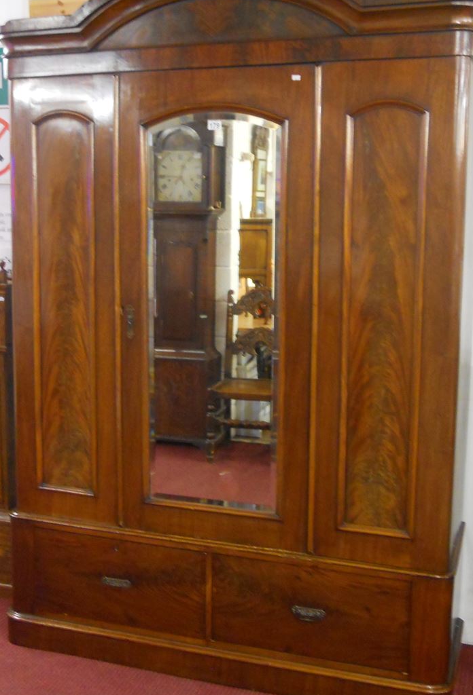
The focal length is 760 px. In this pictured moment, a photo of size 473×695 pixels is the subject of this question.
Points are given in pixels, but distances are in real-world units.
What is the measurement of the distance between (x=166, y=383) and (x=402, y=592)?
97 centimetres

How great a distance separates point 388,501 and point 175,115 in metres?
1.34

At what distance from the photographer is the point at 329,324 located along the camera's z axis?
2.25 metres

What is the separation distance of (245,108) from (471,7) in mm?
678

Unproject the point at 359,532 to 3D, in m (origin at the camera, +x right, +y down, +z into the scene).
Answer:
(0.37, 0.56, 2.29)

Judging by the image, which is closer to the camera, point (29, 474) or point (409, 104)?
point (409, 104)

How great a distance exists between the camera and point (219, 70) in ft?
7.37

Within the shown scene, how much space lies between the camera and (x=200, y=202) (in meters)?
2.37

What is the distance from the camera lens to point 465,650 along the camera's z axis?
2708mm

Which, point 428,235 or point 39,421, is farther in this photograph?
point 39,421

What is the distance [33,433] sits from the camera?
8.54 ft

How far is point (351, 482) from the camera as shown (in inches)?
90.3

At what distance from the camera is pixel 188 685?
247 cm

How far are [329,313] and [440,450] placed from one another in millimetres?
509

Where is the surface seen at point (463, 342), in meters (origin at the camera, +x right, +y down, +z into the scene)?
(0.68, -0.02, 2.27)

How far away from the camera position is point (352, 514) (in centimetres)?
231

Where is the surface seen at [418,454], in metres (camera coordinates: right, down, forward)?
(0.53, 0.31, 2.21)

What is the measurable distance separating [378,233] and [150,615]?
1459mm

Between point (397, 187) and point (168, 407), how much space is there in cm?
100

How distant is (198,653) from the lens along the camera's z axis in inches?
97.9
